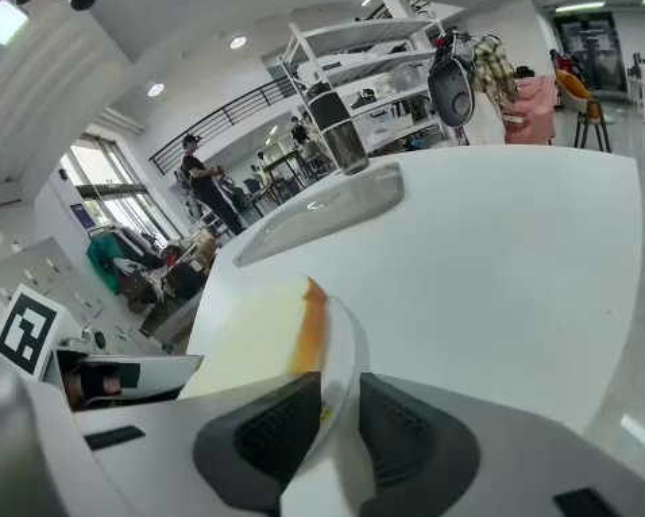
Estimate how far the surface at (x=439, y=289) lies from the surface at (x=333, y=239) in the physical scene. Roughly 16.8 cm.
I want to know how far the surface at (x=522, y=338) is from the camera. Roughly 7.2 cm.
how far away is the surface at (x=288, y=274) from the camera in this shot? Roughly 26.4 cm.
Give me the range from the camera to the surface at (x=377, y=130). Roughly 174.8 cm.
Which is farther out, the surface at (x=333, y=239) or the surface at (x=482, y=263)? The surface at (x=333, y=239).
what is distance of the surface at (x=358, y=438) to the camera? Roughly 7.9 cm.
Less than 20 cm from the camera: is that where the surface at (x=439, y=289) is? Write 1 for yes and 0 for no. 1
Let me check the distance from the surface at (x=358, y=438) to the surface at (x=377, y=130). Roughly 218.5 cm.
